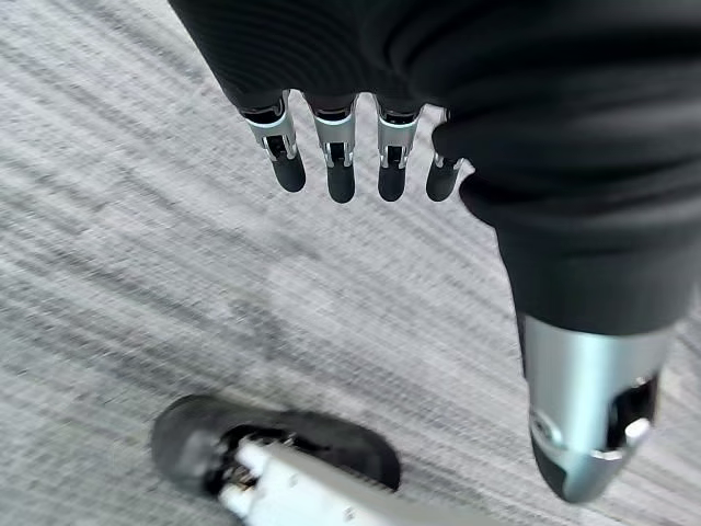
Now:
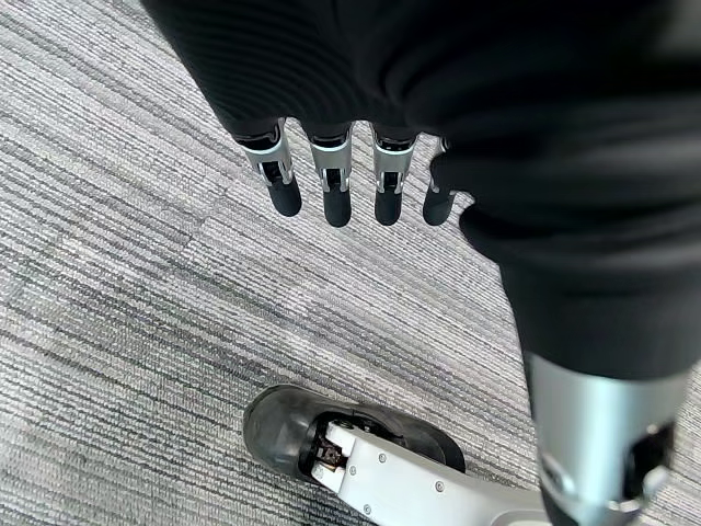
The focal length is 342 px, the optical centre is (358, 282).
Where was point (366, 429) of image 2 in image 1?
[287, 442]
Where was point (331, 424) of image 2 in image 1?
[244, 440]
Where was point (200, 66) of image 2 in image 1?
on the gripper
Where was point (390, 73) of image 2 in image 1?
on the gripper
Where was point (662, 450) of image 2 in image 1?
on the gripper
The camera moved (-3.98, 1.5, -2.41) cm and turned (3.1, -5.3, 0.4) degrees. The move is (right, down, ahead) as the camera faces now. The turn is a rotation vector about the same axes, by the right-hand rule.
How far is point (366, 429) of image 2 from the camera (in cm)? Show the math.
In image 1: (287, 442)
Lens distortion: small
Corrected for the turn = (287, 442) rotated by (-3.1, 5.3, -0.4) degrees = (319, 463)
Shift in x = 319 - 366 = -47 px
Pixels from centre = 319 - 358 = -39 px
Depth = (focal length * move right - pixels from centre * move ahead) / shift = (342 * (-3.98) - (-39) * (-2.41)) / (-47) = (-1361.16 - 93.99) / (-47) = -1455.15 / (-47) = 31.0 cm
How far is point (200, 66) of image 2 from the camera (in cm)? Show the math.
In image 1: it moves with the camera, so can't triangulate
Estimated depth ≈ 8.0 cm
